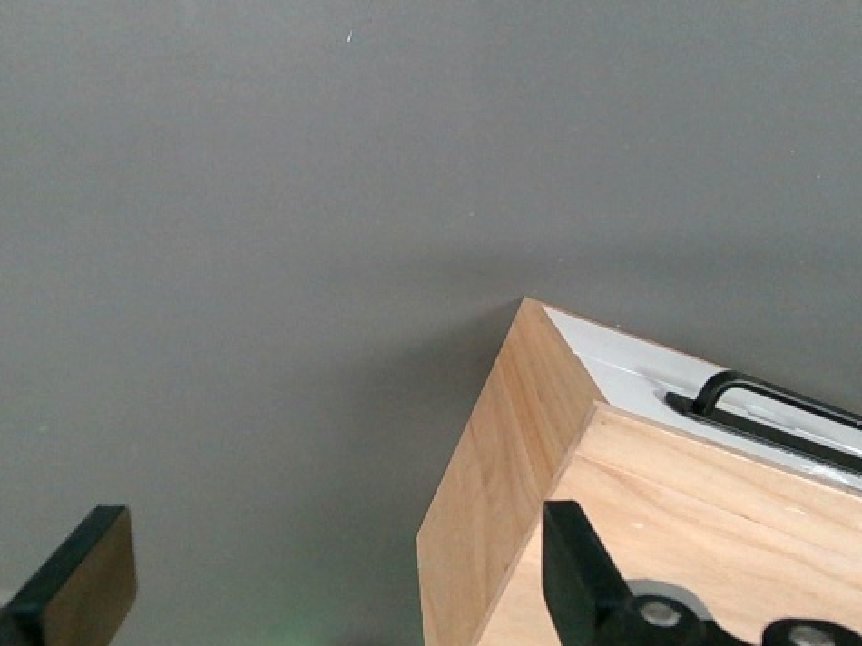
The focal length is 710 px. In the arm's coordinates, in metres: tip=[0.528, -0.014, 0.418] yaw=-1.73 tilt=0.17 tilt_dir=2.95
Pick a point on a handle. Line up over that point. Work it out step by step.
Handle: at (703, 411)
Where the gripper would land: (374, 226)
Offset right in the picture ≈ 0.209 m
Offset up in the picture ≈ -0.093 m
Picture right, in the arm's axes = (cos(yaw), sin(yaw)) = (cos(-1.73), sin(-1.73)) = (-0.159, -0.987)
Picture up, in the arm's axes = (-sin(yaw), cos(yaw)) = (0.987, -0.159)
Move = offset right · picture right + offset up · picture up = 0.209 · (-0.159, -0.987) + (-0.093) · (0.987, -0.159) = (-0.125, -0.191) m
New position = tip + move = (0.528, -0.014) + (-0.125, -0.191) = (0.403, -0.205) m
Length of the move = √((-0.125)² + (-0.191)²) = 0.228 m
Lined up before moving (within 0.02 m)? 0.228 ≥ 0.02, so no
